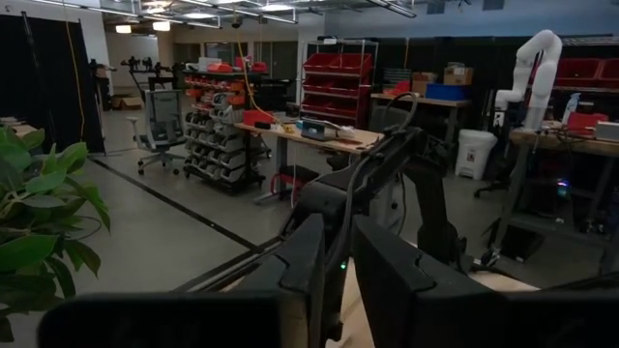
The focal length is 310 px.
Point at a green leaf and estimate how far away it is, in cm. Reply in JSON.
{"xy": [26, 250], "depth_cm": 22.2}
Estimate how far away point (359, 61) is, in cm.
507.1
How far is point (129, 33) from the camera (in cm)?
487.0
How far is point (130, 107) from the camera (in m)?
5.152
